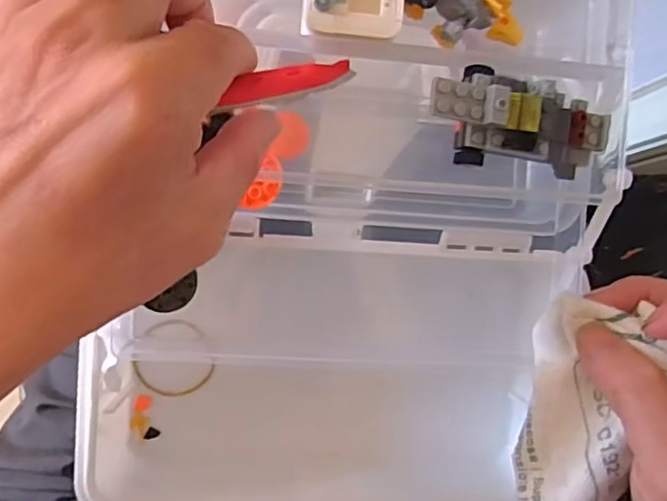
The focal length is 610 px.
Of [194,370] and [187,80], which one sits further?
[194,370]

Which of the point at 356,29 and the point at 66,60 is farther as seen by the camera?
the point at 356,29

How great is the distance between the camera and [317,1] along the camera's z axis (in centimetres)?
25.2

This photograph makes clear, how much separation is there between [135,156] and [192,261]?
49 mm

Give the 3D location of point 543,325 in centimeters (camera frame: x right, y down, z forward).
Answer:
(10.4, 3.7, 29.8)

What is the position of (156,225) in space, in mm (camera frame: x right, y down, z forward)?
(-54, -8, 187)

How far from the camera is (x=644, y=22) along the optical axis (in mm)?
701

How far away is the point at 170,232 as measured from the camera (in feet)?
0.637

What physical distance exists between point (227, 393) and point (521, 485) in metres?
0.186

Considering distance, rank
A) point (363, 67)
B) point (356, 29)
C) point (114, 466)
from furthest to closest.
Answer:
point (363, 67) → point (114, 466) → point (356, 29)

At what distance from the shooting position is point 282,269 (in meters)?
0.395

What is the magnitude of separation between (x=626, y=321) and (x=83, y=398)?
0.872ft

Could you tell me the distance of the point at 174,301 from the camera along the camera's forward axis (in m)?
0.305

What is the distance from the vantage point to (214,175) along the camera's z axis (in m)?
0.213

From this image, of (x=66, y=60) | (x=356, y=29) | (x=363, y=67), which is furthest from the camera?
(x=363, y=67)

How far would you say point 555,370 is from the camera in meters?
0.290

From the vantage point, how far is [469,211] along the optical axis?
1.336ft

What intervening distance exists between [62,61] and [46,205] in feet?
0.135

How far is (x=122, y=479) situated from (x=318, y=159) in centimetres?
25.1

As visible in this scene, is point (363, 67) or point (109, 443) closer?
point (109, 443)

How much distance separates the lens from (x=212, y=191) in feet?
0.695

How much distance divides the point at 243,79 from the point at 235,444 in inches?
8.99

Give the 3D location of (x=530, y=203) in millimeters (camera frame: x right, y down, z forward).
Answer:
(127, -30, 387)
